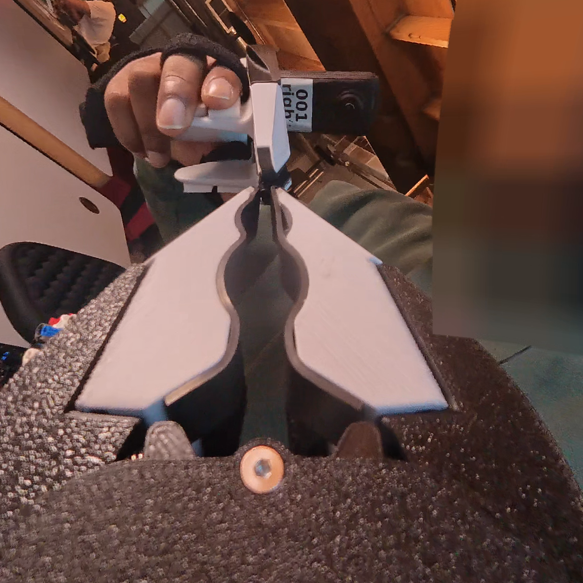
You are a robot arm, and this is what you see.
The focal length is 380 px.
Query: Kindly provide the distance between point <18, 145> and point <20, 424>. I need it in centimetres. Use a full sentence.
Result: The straight-line distance between point <18, 145> and point <20, 424> is 59.3 centimetres.
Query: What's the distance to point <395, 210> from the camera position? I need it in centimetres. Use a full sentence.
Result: From the lens, point <395, 210> is about 38.5 centimetres away.
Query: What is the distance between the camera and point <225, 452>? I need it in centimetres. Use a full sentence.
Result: The distance between the lens and point <225, 452> is 30.1 centimetres.
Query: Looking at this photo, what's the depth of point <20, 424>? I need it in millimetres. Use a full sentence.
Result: Point <20, 424> sits 63 millimetres from the camera.
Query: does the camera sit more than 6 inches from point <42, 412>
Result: No
